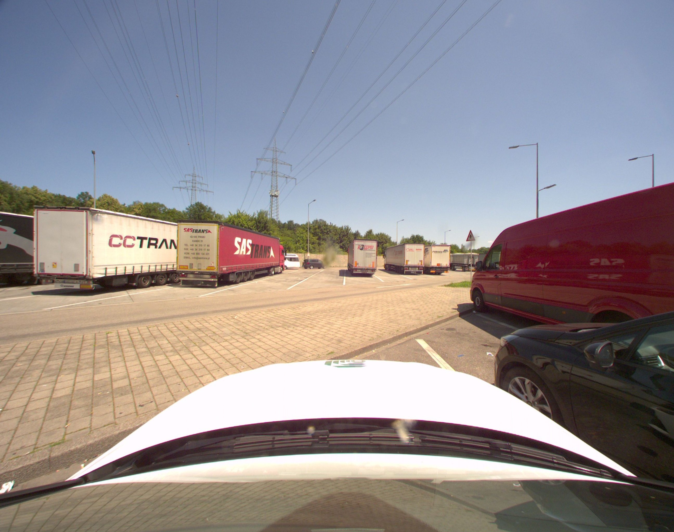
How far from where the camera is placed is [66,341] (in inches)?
180

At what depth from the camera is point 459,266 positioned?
48.0m

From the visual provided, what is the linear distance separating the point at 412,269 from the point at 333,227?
3052cm

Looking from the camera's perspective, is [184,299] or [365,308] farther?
[184,299]

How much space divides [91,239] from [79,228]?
63cm

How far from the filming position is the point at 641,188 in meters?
3.42

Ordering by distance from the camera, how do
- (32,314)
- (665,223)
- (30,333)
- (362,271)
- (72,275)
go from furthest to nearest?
(362,271) → (72,275) → (32,314) → (30,333) → (665,223)

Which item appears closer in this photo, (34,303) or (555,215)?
(555,215)

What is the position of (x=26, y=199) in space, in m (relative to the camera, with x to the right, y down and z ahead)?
(-98.10, -20.05, 78.49)

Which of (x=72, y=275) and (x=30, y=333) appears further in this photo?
(x=72, y=275)

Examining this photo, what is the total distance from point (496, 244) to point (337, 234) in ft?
175

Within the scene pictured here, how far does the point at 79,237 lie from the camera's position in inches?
449

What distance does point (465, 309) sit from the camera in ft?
26.0

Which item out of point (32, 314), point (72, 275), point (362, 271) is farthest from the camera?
point (362, 271)

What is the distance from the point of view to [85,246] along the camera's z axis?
36.6 ft

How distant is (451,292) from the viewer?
1221 cm

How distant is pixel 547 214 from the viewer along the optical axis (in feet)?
17.2

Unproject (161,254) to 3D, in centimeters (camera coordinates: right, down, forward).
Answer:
(-1129, -60, 1579)

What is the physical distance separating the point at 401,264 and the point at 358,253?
29.0 feet

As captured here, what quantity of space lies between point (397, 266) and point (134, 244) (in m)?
30.1

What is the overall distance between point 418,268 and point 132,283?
28047mm

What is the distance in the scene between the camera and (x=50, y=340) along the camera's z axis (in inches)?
180

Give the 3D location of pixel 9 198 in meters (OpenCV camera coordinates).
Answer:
(-94.70, -18.69, 71.84)
